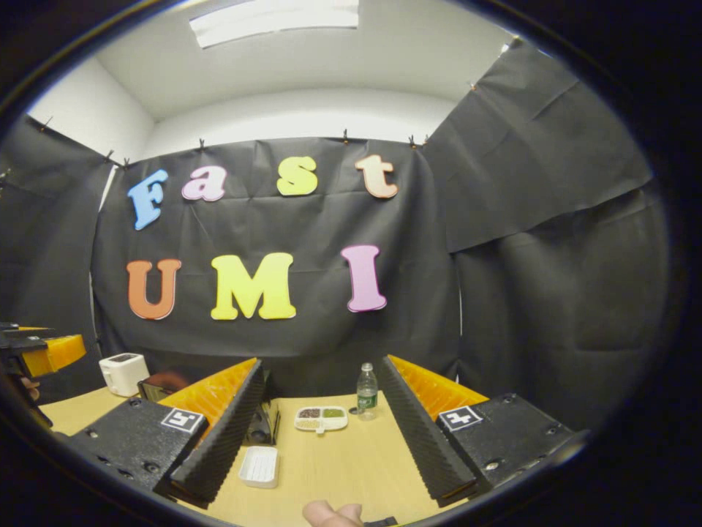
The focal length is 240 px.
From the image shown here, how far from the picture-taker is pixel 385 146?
121.4 centimetres

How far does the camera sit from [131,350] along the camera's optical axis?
0.671 meters

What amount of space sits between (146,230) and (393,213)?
1220 millimetres

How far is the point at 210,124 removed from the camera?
4.101 ft

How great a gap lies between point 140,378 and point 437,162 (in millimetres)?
1807

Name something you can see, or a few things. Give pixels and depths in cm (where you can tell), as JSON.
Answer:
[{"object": "bottle", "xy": [366, 391], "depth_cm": 59.5}, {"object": "small white tray", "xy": [260, 466]}, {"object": "divided dish", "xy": [320, 419], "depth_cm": 55.0}]

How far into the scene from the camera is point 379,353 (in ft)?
3.034

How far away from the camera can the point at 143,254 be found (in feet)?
2.619

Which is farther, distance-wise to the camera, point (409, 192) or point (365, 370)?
point (409, 192)

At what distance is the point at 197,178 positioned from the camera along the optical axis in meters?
0.937

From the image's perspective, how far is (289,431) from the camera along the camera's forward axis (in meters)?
0.476

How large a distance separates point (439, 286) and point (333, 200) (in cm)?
65.5

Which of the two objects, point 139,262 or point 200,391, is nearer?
point 200,391

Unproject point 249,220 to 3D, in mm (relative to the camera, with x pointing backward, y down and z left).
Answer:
(-966, -219, 443)

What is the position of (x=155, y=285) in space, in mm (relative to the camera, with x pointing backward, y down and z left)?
(-788, 111, 867)

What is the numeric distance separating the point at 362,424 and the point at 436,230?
38.33 inches

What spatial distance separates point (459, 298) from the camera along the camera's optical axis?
103.0 cm

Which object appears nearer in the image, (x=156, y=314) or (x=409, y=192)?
(x=156, y=314)
